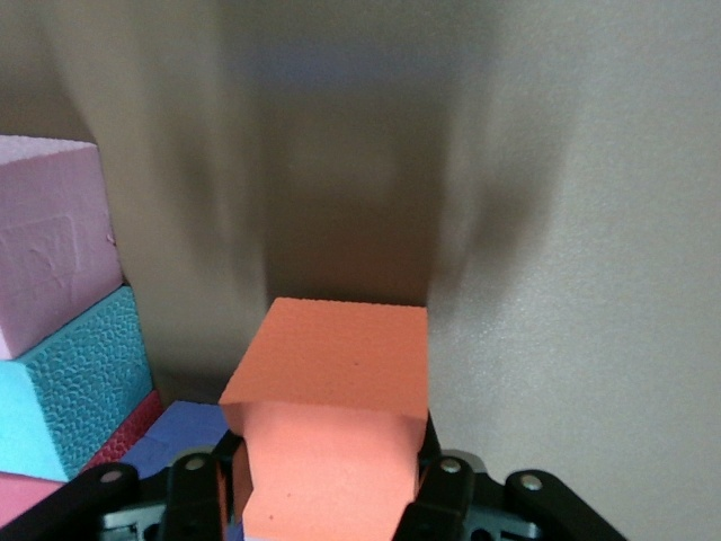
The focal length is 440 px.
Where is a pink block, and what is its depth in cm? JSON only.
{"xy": [59, 254], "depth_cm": 16.0}
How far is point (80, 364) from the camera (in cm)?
17.1
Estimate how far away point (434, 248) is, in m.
0.159
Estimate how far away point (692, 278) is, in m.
0.144
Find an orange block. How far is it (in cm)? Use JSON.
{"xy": [323, 397], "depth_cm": 12.0}
